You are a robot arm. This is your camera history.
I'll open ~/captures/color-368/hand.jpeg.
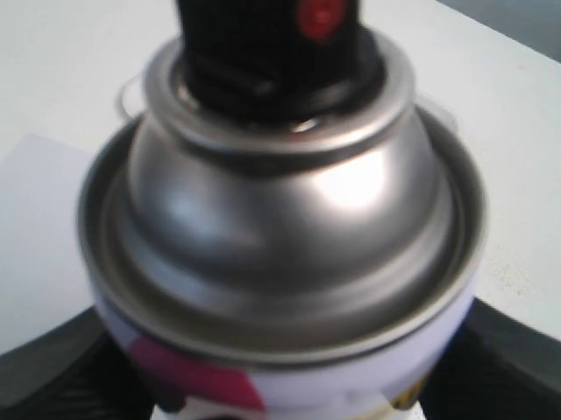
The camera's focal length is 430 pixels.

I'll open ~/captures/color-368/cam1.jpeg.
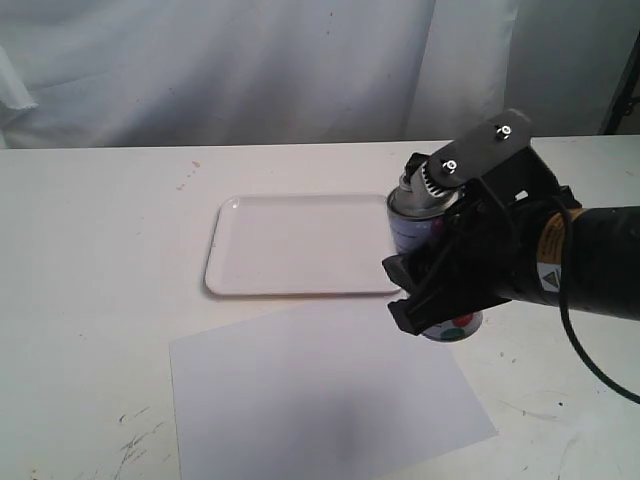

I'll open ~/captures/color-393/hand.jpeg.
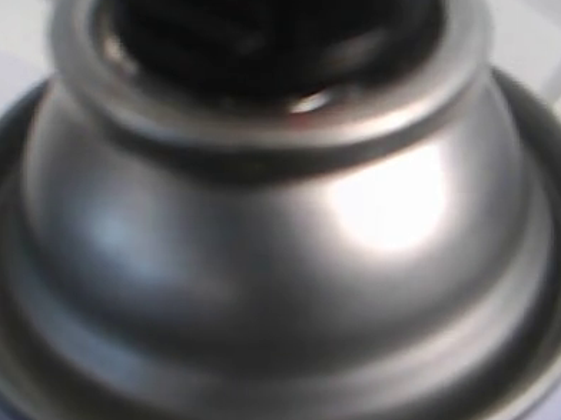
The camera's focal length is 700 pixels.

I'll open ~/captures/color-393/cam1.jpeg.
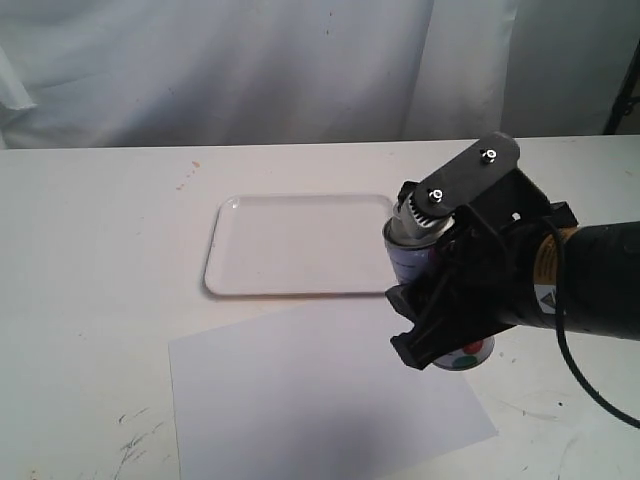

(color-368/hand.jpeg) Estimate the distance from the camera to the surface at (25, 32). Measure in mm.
418 millimeters

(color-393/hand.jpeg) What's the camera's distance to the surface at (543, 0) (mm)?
424 millimeters

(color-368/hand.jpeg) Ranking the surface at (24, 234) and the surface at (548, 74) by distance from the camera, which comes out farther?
the surface at (548, 74)

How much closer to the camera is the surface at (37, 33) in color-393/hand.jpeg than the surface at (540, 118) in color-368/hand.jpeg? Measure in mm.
98 millimeters

